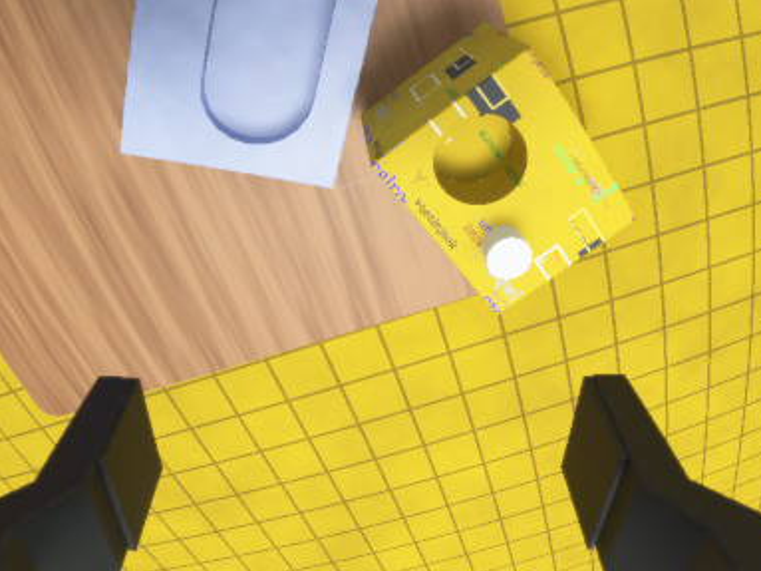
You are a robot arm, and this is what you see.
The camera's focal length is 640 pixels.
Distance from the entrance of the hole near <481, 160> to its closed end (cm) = 2.2
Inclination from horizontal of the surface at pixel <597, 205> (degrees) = 0
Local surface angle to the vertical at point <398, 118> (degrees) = 0
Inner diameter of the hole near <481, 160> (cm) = 3.2
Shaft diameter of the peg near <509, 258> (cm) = 1.6
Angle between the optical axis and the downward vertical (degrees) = 31
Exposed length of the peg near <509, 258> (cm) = 1.0
